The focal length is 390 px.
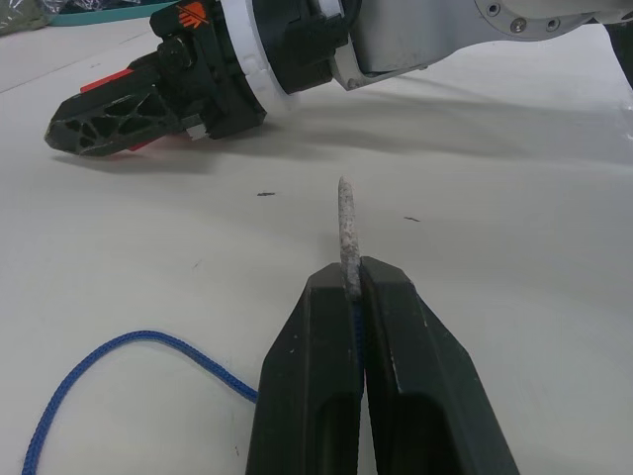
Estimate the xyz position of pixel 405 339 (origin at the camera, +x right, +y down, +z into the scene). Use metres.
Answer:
(0.015, 0.017, 0.066)

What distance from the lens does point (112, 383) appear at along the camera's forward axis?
10.9 cm

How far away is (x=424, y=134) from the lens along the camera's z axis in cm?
20.6

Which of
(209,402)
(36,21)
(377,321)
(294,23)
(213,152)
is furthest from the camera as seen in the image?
(36,21)

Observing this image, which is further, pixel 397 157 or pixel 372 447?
pixel 397 157

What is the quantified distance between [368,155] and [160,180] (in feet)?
0.329

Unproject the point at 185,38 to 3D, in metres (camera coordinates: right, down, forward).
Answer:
(-0.054, -0.082, 0.160)

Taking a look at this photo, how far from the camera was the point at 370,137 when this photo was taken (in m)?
0.206

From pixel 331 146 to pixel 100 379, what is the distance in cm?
14.3

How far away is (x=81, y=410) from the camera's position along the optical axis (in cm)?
10.4

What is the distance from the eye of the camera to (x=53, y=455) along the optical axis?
9.5 cm

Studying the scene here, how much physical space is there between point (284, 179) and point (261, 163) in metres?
0.018

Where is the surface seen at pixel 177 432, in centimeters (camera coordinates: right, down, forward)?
(-3.5, 5.0, 9.8)

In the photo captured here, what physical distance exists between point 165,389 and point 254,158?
0.395 ft

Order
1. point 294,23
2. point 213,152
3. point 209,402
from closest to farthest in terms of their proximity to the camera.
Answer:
point 209,402 < point 294,23 < point 213,152

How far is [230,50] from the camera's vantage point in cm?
16.1

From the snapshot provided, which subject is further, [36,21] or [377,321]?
[36,21]

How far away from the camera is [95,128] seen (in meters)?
0.177

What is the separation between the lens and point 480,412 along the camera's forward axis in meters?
0.058

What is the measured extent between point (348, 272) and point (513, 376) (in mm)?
57

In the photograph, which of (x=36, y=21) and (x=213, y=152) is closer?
(x=213, y=152)

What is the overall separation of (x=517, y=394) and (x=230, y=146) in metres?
0.167

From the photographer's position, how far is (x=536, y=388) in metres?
0.103
